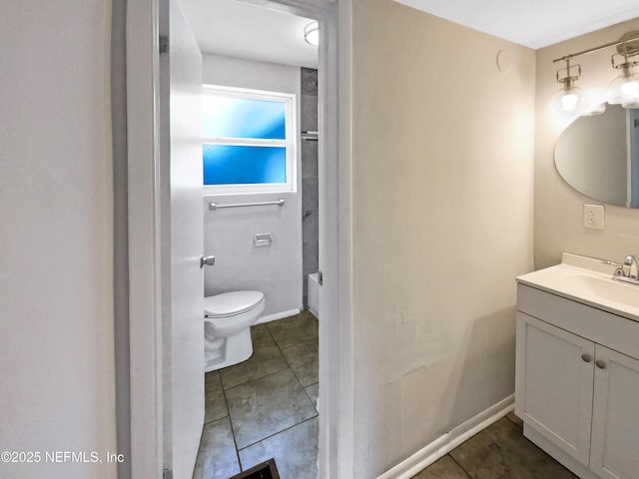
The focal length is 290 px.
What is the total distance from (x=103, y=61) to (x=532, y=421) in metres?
2.25

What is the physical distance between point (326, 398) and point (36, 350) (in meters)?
0.93

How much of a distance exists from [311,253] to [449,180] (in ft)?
5.86

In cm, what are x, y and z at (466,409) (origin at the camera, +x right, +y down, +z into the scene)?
(79, 92, 158)

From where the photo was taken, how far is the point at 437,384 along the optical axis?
145cm

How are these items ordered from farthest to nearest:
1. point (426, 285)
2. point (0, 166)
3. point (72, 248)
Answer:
point (426, 285) > point (72, 248) > point (0, 166)

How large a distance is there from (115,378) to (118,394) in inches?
2.0

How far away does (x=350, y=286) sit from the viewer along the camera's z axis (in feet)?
3.76

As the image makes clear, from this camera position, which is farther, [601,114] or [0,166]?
[601,114]

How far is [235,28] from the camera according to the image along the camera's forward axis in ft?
6.12

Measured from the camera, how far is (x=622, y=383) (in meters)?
1.14

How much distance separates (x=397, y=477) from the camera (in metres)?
1.34

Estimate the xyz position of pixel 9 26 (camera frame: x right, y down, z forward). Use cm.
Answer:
(-65, -45, 61)

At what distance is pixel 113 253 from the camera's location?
798 mm

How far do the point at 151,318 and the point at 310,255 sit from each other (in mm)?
2180

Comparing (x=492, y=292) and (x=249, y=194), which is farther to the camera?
(x=249, y=194)

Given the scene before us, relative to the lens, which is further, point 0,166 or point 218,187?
point 218,187

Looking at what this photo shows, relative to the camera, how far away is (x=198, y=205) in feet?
4.78

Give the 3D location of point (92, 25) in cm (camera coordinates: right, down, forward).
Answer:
(-57, -54, 73)

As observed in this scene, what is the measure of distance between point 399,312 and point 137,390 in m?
1.00

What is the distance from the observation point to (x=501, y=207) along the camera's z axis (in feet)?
5.24

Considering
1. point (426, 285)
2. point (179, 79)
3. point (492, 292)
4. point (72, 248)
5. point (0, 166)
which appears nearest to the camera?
point (0, 166)

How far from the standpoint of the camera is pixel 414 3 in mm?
1175
